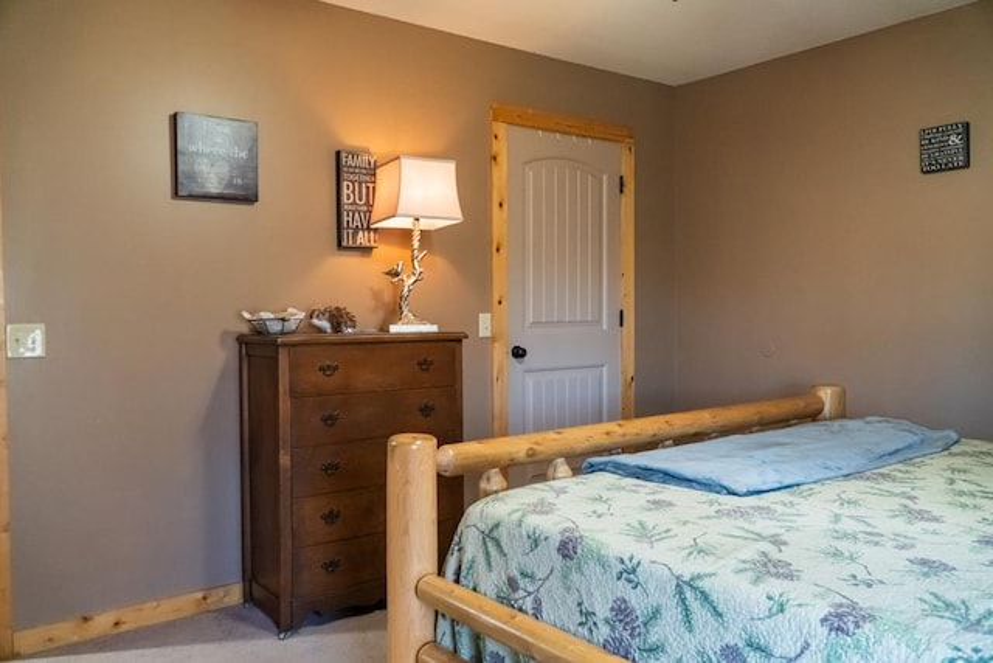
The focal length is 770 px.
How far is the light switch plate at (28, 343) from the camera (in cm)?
255.5
